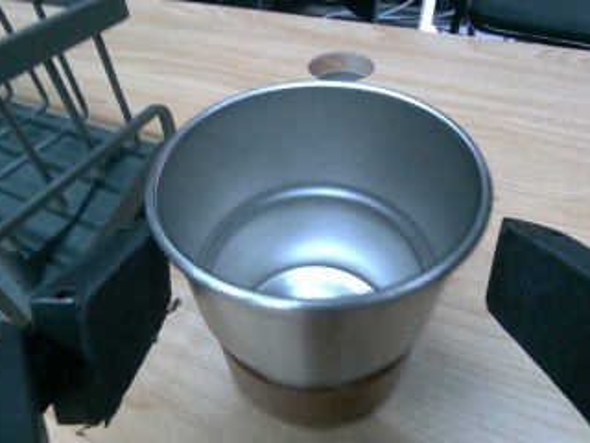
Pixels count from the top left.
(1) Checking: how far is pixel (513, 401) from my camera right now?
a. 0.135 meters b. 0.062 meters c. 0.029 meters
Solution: a
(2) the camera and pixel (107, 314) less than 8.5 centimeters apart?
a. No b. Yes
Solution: b
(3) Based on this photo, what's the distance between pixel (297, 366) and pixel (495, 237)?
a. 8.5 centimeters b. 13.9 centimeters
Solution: b
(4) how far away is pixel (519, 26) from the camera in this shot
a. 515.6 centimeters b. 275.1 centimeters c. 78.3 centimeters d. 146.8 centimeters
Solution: c
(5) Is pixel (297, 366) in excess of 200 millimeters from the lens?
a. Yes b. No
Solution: b
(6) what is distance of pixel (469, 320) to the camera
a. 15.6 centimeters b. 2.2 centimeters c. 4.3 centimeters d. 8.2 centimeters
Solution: a
